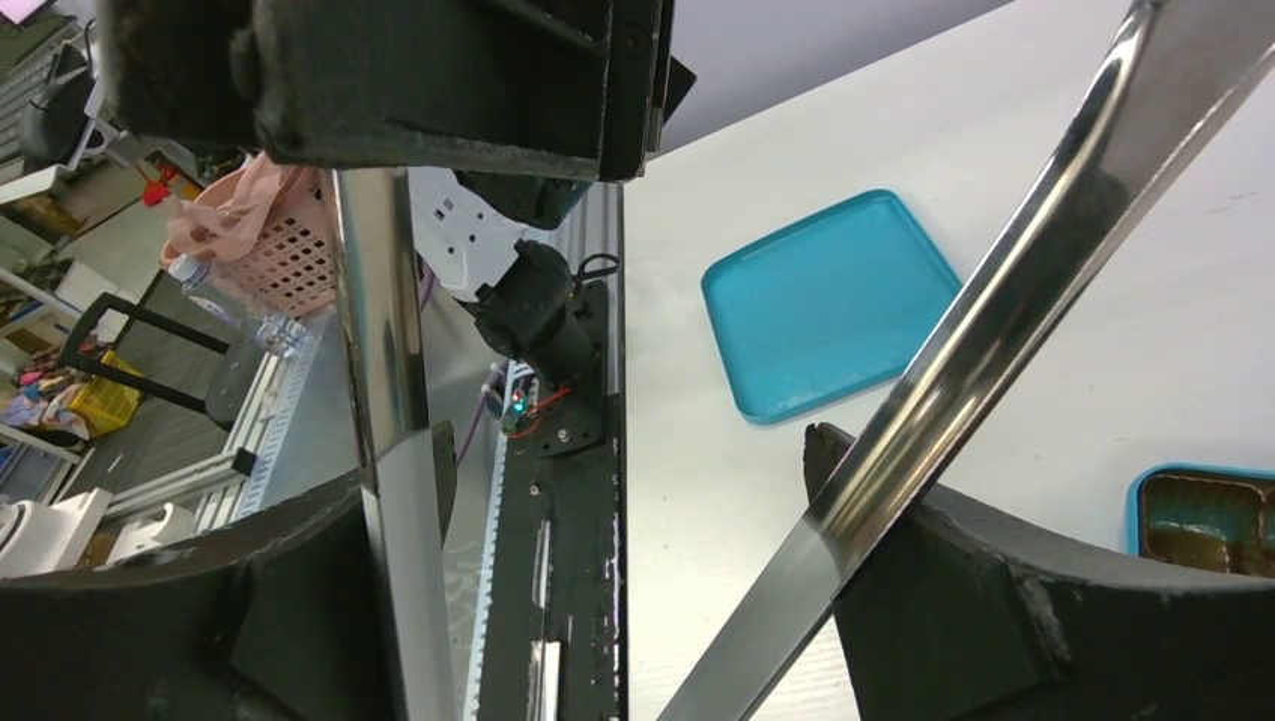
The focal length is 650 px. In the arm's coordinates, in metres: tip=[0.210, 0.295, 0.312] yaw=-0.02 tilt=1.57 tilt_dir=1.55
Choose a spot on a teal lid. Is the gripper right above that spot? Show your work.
Teal lid: at (829, 308)
Where the gripper would land: (865, 700)
Gap right in the image: about 0.034 m, ignoring height (the point only appears left of the landing spot because of the viewpoint)
Gap up in the image: about 0.284 m
Image right, in the arm's axes = (cos(yaw), sin(yaw)) = (cos(-0.02), sin(-0.02)) = (1.000, -0.020)
Image up, in the arm's axes = (-sin(yaw), cos(yaw)) = (0.020, 1.000)
Move = gap right * image right + gap up * image up = 0.034 * (1.000, -0.020) + 0.284 * (0.020, 1.000) = (0.040, 0.283) m
New position = tip + move = (0.210, 0.295) + (0.040, 0.283) = (0.250, 0.578) m
Distance to move = sqrt(0.040^2 + 0.283^2) = 0.286 m
Lined up (within 0.02 m)? 0.286 >= 0.02, so no
